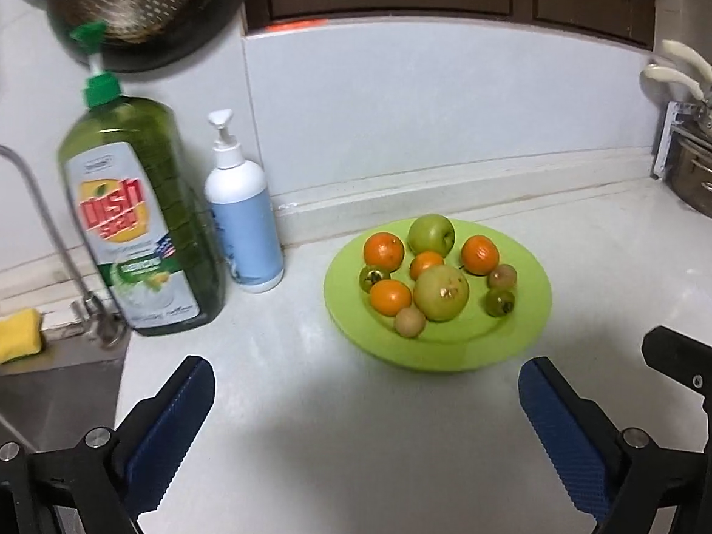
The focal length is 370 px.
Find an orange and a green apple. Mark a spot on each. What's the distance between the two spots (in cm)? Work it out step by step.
Orange: at (389, 295), depth ~ 32.3 cm
Green apple: at (430, 232), depth ~ 37.7 cm
Offset across the image ~ 7.4 cm
Depth offset = 37.7 - 32.3 = 5.4 cm
Distance = sqrt(offset across the image**2 + depth offset**2) = sqrt(7.4**2 + 5.4**2) = 9.2 cm
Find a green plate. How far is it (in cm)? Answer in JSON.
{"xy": [473, 341], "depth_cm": 30.2}
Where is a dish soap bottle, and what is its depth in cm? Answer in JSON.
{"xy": [136, 212], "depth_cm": 25.4}
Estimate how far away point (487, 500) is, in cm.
19.6
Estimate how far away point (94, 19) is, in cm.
21.5
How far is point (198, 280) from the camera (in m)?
0.318
